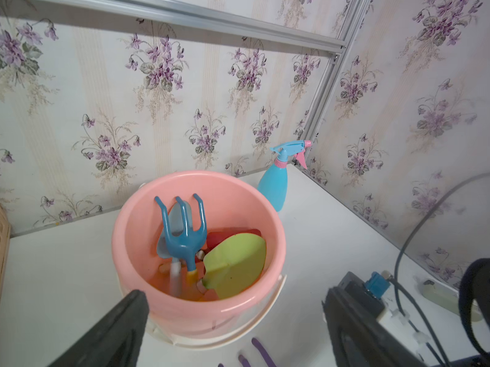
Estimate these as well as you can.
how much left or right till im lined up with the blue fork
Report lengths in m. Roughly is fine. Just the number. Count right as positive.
-0.08
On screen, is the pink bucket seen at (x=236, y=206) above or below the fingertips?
above
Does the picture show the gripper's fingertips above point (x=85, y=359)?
yep
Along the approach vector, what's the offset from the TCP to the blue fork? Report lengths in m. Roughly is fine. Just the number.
0.18
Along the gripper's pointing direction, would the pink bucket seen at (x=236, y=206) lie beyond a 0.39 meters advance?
nope
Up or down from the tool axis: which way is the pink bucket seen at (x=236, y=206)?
down
